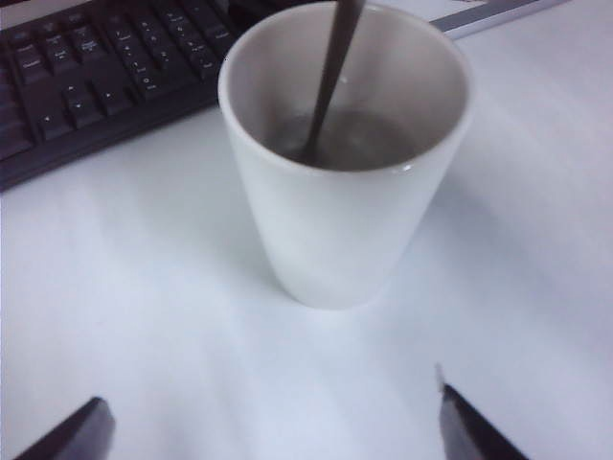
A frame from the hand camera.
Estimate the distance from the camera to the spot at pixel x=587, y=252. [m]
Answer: 0.247 m
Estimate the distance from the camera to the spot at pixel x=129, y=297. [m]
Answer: 0.231 m
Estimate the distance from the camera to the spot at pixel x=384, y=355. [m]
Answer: 0.217 m
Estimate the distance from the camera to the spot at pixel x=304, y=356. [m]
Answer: 0.216 m
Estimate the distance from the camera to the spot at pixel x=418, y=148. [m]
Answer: 0.172 m
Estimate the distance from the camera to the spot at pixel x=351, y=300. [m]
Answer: 0.216 m
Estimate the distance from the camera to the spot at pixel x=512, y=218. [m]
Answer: 0.258 m
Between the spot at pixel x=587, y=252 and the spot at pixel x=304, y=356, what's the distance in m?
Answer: 0.170 m
